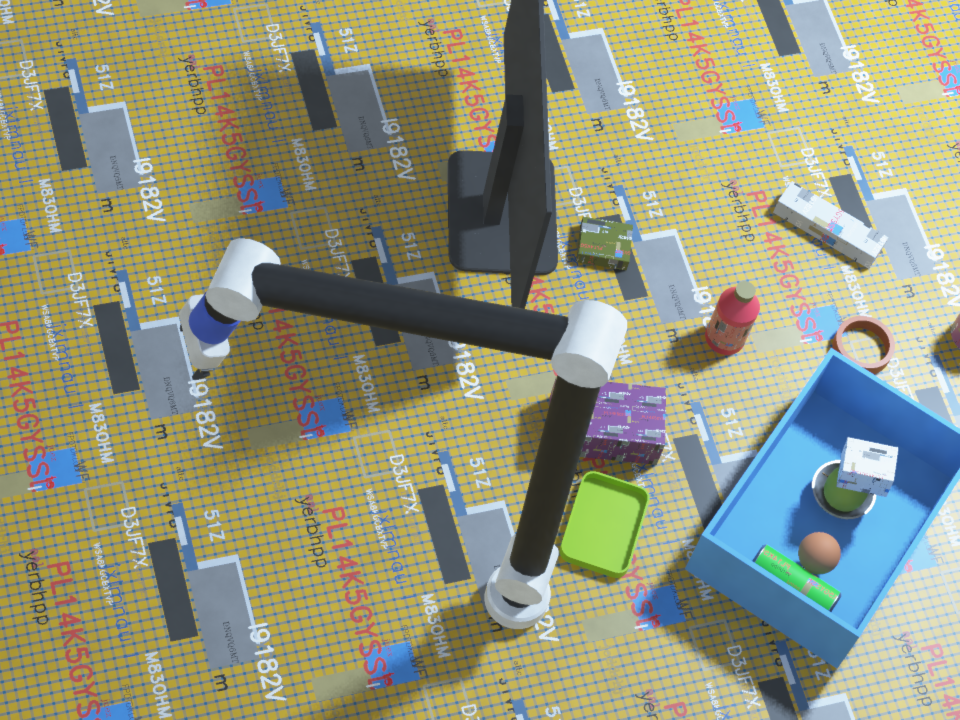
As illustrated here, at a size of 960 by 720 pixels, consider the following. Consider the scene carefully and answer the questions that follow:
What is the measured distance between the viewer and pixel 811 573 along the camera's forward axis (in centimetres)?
336.8

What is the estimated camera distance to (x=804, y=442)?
352.1cm

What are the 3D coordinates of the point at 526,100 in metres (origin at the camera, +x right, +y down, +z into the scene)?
(0.068, -0.377, 3.394)

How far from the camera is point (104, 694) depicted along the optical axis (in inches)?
125.84

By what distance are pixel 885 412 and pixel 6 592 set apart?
4.304ft

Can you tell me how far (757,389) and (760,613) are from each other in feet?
1.232

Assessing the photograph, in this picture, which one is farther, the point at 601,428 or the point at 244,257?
the point at 601,428

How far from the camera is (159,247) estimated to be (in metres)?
3.549

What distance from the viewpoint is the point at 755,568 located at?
3.278 meters

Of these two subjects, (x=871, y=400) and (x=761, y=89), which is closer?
(x=871, y=400)

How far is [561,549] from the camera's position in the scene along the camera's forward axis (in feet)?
11.063

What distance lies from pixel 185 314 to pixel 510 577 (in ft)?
1.936

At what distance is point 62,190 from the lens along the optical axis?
11.732 feet

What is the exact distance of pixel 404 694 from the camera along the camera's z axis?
325.0 cm

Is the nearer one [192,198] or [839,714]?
[839,714]

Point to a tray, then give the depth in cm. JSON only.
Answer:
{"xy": [604, 524], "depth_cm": 341.3}

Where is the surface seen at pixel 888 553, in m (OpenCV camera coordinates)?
(0.603, 0.286, 3.448)

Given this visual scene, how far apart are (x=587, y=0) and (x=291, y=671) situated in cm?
128.7
